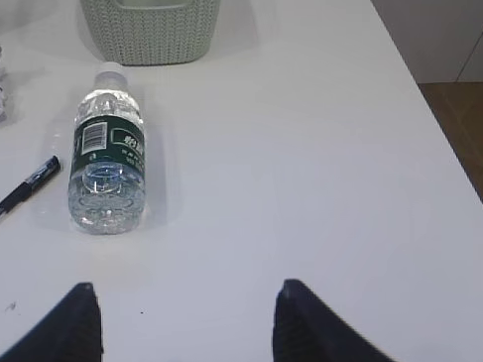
Query: Say someone nudges the basket near (149, 19) straight toward the middle of the picture. Would it slide left or right?
Result: Right
Query: Sorting detections by x ascending, would the bottle near (106, 186) come after or before an object sitting exactly at the image centre?
Result: Before
Query: In which direction, left or right, would the basket near (149, 19) travel across the frame if it were taken away from the middle?
Result: Left
Query: Where should a robot be, right or left of the bottle near (106, 186), to pull it away from the side edge of the picture it's nearest?
Result: Right
